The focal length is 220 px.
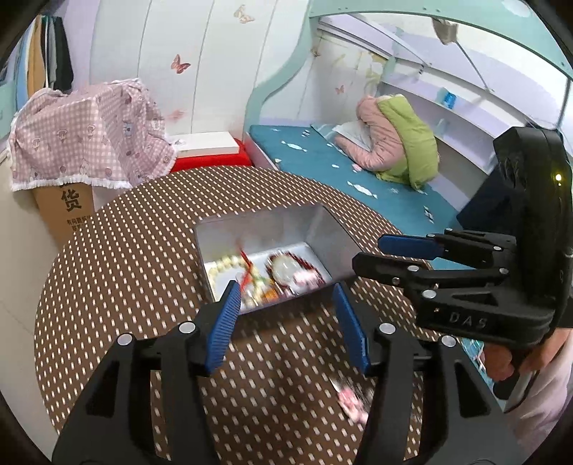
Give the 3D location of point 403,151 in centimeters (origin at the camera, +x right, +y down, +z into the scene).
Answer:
(68.5, -46.3, 109.8)

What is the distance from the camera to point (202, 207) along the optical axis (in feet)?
0.987

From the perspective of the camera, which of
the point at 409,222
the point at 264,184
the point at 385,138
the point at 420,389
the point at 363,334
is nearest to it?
the point at 363,334

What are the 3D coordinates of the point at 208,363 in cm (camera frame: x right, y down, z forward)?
(-2.6, 4.5, 6.1)

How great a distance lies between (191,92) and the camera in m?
1.101

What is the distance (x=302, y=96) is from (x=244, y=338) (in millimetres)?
1676

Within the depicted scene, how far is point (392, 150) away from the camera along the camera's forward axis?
3.652 ft

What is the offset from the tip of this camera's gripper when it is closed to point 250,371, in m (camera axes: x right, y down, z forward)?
(-0.031, 0.087, 0.029)

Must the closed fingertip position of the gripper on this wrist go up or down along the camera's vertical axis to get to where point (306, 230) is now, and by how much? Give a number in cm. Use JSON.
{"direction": "up", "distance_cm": 3.5}

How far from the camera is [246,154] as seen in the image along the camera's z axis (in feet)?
4.297

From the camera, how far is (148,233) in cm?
24.2

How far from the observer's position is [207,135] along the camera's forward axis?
1.292m

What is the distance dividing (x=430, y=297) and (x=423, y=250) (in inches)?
3.43

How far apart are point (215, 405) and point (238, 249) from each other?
0.526ft

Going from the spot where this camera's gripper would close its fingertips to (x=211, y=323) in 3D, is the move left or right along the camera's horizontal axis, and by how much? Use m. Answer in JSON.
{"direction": "left", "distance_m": 0.030}

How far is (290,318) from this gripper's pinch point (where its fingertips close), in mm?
78

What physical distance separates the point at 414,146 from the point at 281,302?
4.305ft

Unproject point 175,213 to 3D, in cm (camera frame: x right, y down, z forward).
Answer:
(-15.7, -2.4, 28.2)

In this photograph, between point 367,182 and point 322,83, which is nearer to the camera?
point 367,182

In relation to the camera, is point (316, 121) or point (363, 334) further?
point (316, 121)

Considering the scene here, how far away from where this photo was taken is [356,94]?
1551mm

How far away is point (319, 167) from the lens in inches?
45.30

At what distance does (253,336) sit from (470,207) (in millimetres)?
1239

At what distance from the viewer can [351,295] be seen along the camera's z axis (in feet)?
0.329

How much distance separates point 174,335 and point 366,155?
4.536 ft

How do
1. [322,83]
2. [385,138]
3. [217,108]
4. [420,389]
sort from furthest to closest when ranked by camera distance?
[322,83] → [217,108] → [385,138] → [420,389]

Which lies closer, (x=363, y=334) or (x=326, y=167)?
(x=363, y=334)
